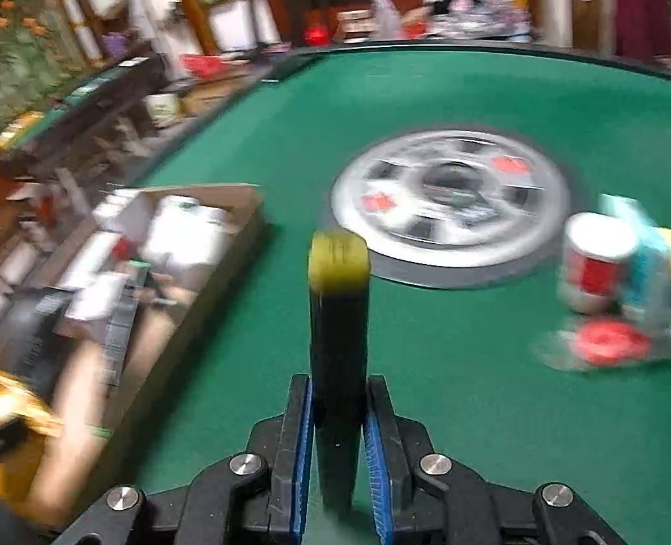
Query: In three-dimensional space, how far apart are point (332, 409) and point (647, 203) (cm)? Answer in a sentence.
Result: Going straight from point (332, 409) to point (647, 203) covers 33 cm.
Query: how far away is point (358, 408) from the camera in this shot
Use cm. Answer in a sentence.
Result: The distance from the camera to point (358, 408) is 10 cm.
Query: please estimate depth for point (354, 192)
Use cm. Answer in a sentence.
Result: The distance from the camera to point (354, 192) is 35 cm.
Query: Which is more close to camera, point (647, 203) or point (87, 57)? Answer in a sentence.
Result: In the depth comparison of point (647, 203) and point (87, 57), the closer one is point (647, 203).
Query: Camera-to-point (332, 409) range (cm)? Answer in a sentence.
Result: Relative to the camera, point (332, 409) sits at a depth of 10 cm.
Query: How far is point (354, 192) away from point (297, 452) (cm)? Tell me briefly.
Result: Straight-line distance, point (354, 192) to point (297, 452): 29 cm.
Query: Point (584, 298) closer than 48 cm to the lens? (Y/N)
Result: Y.
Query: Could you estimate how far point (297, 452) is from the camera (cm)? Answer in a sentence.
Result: From the look of it, point (297, 452) is 8 cm from the camera.
